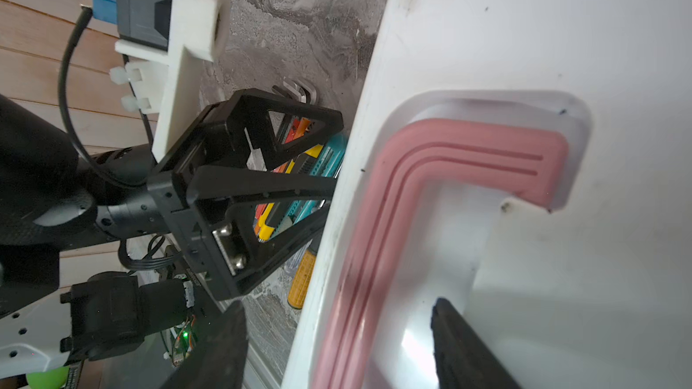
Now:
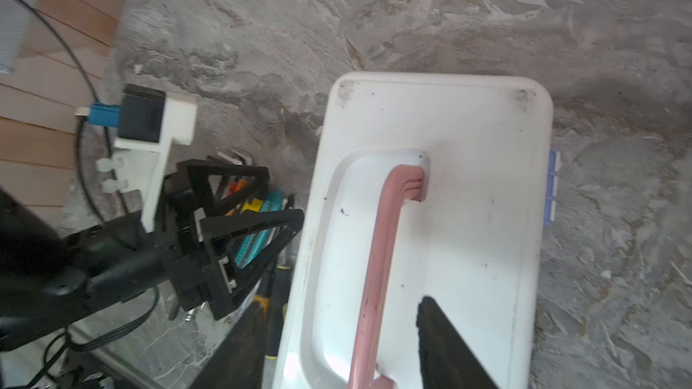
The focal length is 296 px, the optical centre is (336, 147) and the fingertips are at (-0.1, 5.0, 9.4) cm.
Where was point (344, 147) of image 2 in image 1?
[404, 85]
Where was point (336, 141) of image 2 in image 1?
[390, 74]
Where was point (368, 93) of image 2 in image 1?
out of view
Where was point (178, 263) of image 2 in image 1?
[177, 216]
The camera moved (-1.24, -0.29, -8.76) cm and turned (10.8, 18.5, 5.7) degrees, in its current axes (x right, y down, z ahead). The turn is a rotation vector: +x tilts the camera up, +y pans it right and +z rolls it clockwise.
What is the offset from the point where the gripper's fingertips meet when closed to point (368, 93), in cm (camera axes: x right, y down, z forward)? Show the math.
Match in image 1: out of view, so can't triangulate
Depth ≈ 20.1 cm
Right of the camera ≈ 2.2 cm
Down from the camera ≈ -3.5 cm
From the fingertips = (right, down, depth) - fingertips = (2.2, -3.5, 20.1) - (-0.1, 5.0, 9.4) = (2.3, -8.5, 10.7) cm
Between the fingers? no
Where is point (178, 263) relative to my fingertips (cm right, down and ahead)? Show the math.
Match in image 1: (177, 216)
Lens distortion: small
With the camera's turn undone = (177, 216) rotated by (-10.8, -18.5, -5.7) degrees = (13, 338)
Parallax in x = 13 - 178 = -165 px
Pixels from centre = 13 - 336 = -323 px
Depth = (focal length × move right - pixels from centre × move ahead) / parallax = (296 × (-1.24) - (-323) × (-8.76)) / (-165) = (-367.04 - 2829.48) / (-165) = -3196.52 / (-165) = 19.4 cm
Right of the camera ≈ -10.4 cm
Down from the camera ≈ 7.1 cm
From the fingertips = (right, down, depth) - fingertips = (-10.4, 7.1, 19.4) - (-0.1, 5.0, 9.4) = (-10.3, 2.1, 10.0) cm
Between the fingers? no
